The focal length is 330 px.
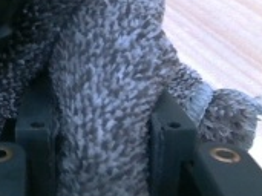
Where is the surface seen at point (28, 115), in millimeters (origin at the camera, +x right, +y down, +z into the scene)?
(-24, 4, 75)

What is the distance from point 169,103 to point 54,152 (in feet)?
0.103

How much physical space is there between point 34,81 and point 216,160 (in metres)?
0.049

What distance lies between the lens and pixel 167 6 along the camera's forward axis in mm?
219

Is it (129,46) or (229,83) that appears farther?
(229,83)

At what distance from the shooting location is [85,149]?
0.078 meters

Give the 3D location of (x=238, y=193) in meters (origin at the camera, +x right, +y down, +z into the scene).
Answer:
(0.018, 0.017, 0.063)

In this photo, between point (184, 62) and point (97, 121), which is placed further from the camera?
point (184, 62)

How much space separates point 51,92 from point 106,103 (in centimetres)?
1.6

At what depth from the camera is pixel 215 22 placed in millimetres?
210

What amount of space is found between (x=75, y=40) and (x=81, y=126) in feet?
0.070

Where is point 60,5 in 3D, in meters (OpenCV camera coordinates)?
(-0.017, -0.023, 0.080)

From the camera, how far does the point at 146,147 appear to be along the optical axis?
0.270ft

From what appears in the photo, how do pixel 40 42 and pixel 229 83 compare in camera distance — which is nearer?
pixel 40 42

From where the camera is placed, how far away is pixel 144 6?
83mm

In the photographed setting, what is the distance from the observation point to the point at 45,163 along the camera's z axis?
72 mm

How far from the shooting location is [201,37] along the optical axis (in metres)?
0.207

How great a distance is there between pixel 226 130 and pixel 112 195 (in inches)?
2.48

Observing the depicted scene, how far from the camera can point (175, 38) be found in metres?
0.208

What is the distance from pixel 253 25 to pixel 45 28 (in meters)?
0.155

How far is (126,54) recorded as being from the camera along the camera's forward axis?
0.081m
